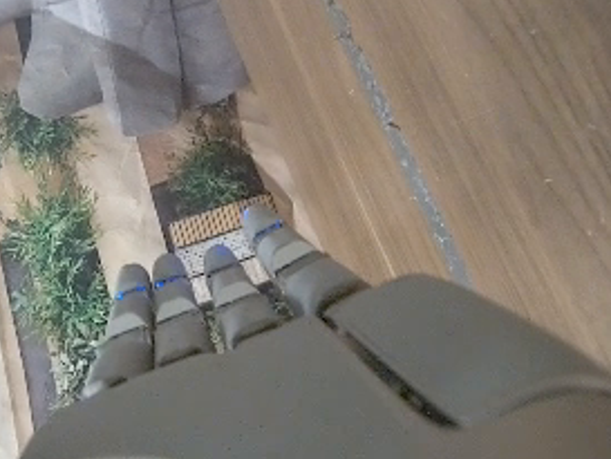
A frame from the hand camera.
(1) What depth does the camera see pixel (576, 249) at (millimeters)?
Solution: 222mm
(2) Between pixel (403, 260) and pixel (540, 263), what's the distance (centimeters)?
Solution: 13.6cm
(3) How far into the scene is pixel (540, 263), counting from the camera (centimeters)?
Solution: 24.4cm
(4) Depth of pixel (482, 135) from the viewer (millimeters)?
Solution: 245mm
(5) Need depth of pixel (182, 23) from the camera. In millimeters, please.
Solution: 590mm
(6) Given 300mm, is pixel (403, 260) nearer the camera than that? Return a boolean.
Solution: false
